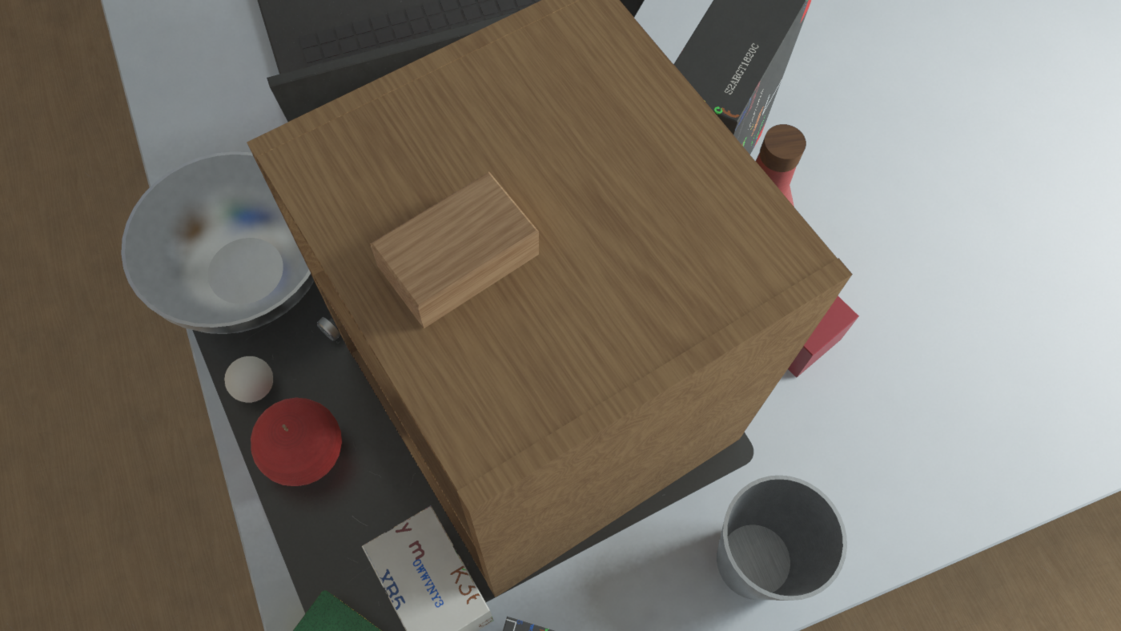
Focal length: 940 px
> Would the box seen at x=427, y=577 be farther from the viewpoint than the bowl seen at x=214, y=247? Yes or no?
No
> How far is the box seen at x=427, y=577 to the bowl seen at x=214, y=247?
As the crow flies, the box seen at x=427, y=577 to the bowl seen at x=214, y=247 is 387 millimeters.
> Give me the range from the camera to the block seen at x=456, y=249.
The camera depth at the block seen at x=456, y=249 is 497 millimeters.
